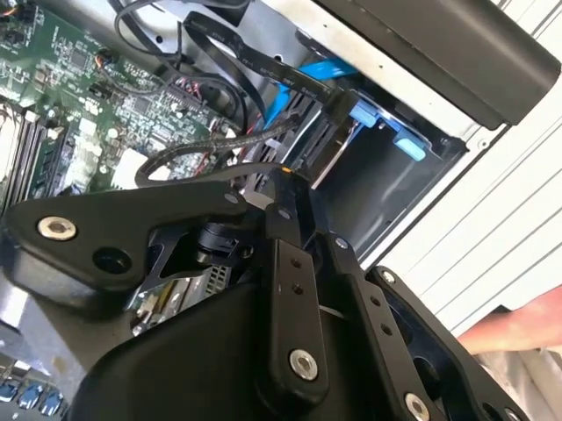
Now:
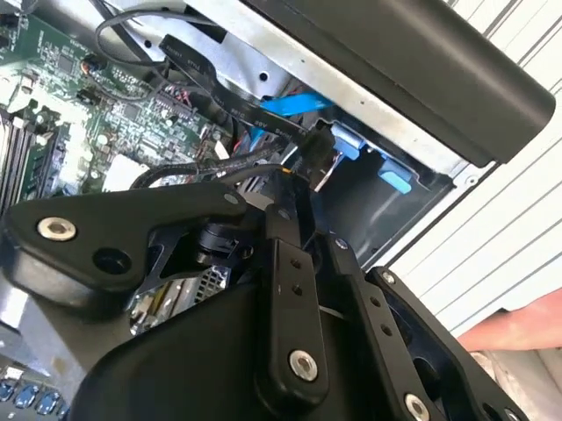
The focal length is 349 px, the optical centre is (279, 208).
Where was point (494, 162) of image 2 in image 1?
[505, 125]
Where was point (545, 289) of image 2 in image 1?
[546, 287]
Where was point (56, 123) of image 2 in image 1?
[67, 118]
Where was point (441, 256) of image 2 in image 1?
[445, 249]
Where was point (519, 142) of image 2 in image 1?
[528, 103]
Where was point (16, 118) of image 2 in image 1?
[28, 112]
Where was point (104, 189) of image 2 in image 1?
[112, 184]
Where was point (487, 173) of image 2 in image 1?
[498, 136]
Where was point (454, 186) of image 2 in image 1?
[467, 150]
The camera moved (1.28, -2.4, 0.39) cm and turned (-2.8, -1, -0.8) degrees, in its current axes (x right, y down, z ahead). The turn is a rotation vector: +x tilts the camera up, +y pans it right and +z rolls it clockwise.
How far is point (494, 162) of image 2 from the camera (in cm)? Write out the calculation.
Same point in image 1: (505, 125)
Lens distortion: small
Corrected for the turn = (505, 125) rotated by (2.8, 1, 0.8) degrees = (518, 109)
Shift in y = 109 - 162 = -53 px
Pixels from centre = 109 - 208 = -99 px
Depth = (focal length * move down - pixels from centre * move ahead) / shift = (349 * (-2.4) - (-99) * 0.39) / (-53) = (-837.6 - (-38.61)) / (-53) = -798.99 / (-53) = 15.1 cm
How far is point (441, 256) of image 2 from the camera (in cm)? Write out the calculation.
Same point in image 1: (445, 249)
Lens distortion: small
Corrected for the turn = (445, 249) rotated by (2.8, 1, 0.8) degrees = (451, 234)
Shift in y = 234 - 256 = -22 px
Pixels from centre = 234 - 208 = 26 px
Depth = (focal length * move down - pixels from centre * move ahead) / shift = (349 * (-2.4) - 26 * 0.39) / (-22) = (-837.6 - 10.14) / (-22) = -847.74 / (-22) = 38.5 cm
